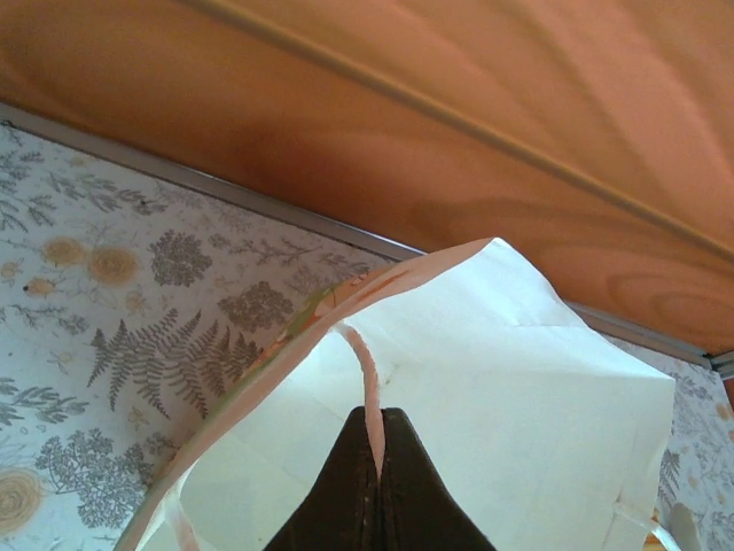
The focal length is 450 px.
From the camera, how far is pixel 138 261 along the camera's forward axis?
0.421 metres

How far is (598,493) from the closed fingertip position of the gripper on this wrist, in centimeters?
14.6

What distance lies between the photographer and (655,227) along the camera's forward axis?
1.842 feet

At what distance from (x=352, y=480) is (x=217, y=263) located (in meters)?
0.424

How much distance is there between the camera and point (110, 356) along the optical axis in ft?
1.227

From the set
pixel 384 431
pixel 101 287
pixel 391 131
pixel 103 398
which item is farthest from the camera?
pixel 391 131

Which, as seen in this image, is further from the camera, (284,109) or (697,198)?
(697,198)

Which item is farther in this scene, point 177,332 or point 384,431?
point 177,332

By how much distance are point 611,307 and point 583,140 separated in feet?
1.237

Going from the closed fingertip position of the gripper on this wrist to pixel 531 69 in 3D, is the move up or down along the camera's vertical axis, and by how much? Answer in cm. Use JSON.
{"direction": "up", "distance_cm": 21.4}

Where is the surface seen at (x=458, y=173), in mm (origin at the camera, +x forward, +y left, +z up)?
(504, -102, 113)

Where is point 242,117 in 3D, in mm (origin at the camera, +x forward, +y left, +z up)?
(454, 127, 159)

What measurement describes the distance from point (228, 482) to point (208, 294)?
0.568 feet

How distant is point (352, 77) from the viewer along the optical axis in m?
0.410

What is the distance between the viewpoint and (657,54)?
37.4cm

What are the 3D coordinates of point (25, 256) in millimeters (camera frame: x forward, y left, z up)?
(379, 293, 15)

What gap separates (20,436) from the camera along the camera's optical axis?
1.063 feet

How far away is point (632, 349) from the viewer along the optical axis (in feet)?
2.323

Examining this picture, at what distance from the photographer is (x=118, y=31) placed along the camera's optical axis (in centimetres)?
38.3

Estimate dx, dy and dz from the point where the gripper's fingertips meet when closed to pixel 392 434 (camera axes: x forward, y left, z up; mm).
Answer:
(-19, -3, 5)

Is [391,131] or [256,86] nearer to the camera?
[256,86]

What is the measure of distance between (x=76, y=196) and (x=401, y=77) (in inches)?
12.86

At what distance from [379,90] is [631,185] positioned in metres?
0.309

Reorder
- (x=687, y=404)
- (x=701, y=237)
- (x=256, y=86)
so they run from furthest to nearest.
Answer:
(x=687, y=404) > (x=701, y=237) > (x=256, y=86)

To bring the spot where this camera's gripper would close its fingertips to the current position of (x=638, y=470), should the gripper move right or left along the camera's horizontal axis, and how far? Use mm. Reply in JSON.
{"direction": "right", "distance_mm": 110}

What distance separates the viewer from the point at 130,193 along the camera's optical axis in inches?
17.62

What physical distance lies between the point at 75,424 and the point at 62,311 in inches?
3.73
